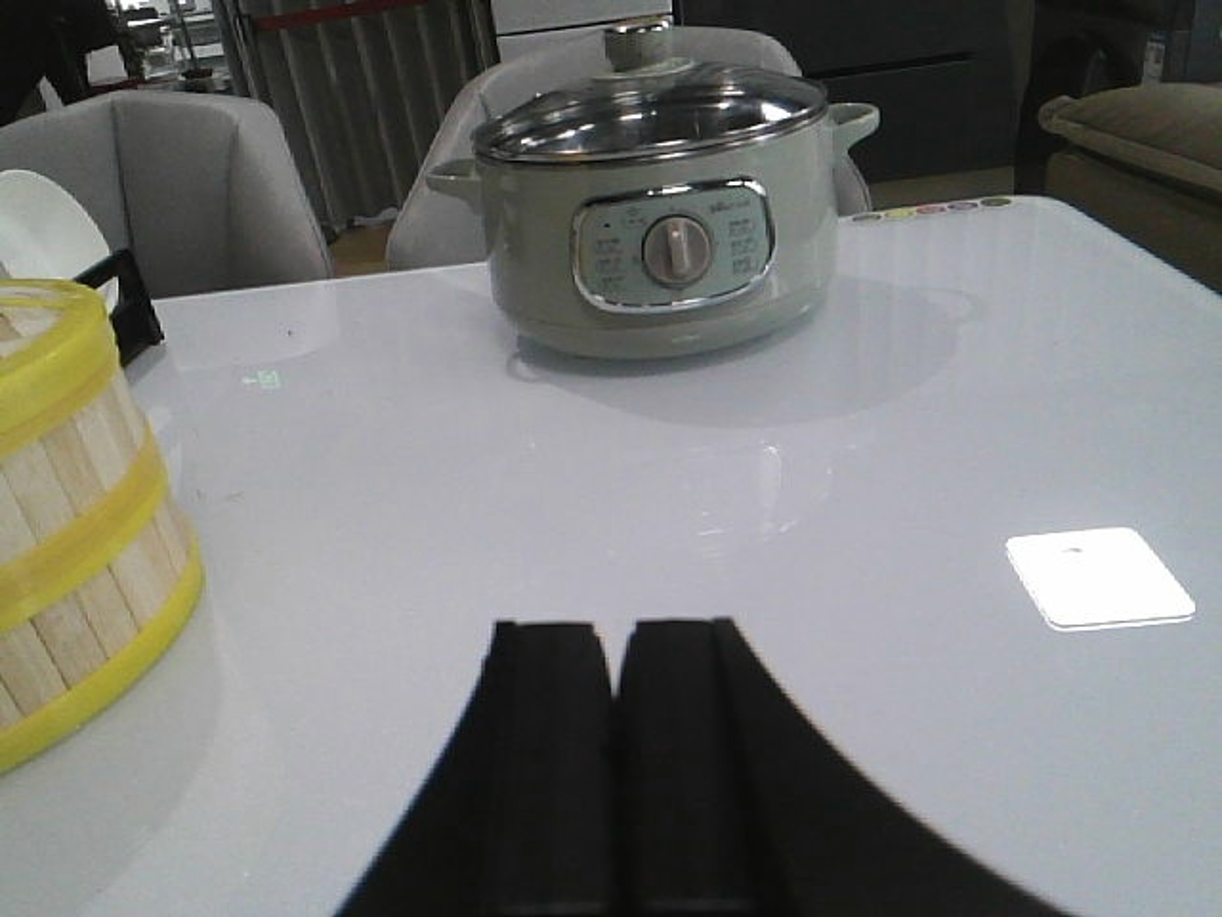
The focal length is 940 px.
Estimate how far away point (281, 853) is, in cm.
31.1
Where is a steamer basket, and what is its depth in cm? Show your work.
Position in the image: (100, 553)
Edges: (101, 300), (101, 709)
Apparent span = 709 - 300 = 409 px
Actual span ≈ 17.1 cm
Distance = focal length * actual span / apparent span = 940 * 17.1 / 409 = 39.3 cm
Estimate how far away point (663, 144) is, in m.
0.531
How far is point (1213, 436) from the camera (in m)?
0.462
